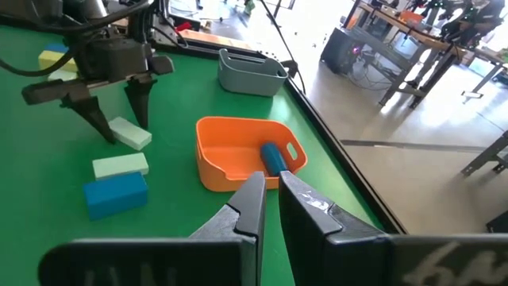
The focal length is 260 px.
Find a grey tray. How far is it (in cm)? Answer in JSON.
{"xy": [249, 78], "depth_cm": 54.4}
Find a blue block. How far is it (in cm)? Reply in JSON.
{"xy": [117, 194], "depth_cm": 27.4}
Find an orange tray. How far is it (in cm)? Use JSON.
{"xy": [232, 136], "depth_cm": 40.5}
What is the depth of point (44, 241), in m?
0.243
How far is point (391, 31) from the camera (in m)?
3.408
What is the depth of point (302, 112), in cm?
59.4
